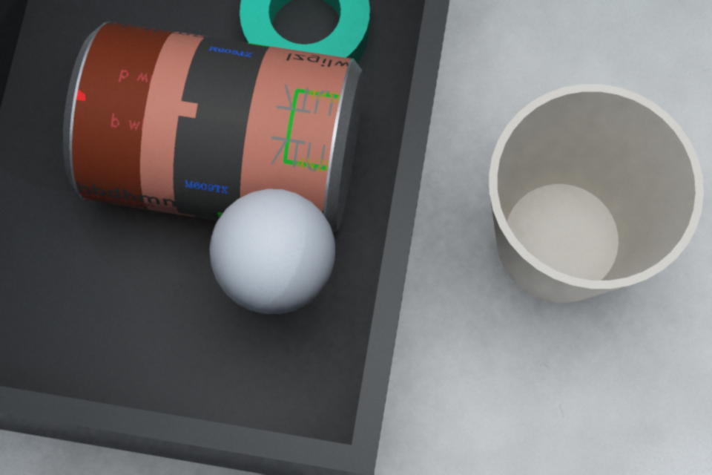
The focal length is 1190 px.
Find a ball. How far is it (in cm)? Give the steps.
Location: (272, 251)
Edges: (210, 251), (334, 251)
Size in the image = 334 - 210 = 124 px
Real size ≈ 4.6 cm
Depth = focal length × real size / size in the image = 1190 × 4.6 / 124 = 44.1 cm
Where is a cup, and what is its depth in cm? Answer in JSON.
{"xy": [592, 192], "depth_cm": 52.0}
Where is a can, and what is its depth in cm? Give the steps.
Location: (208, 122)
Edges: (196, 216), (223, 39)
Size in the image = √((223 - 196)² + (216 - 39)²) = 179 px
Real size ≈ 7.2 cm
Depth = focal length × real size / size in the image = 1190 × 7.2 / 179 = 47.9 cm
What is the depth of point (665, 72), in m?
0.539
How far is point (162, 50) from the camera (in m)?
0.466
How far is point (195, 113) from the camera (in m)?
0.455
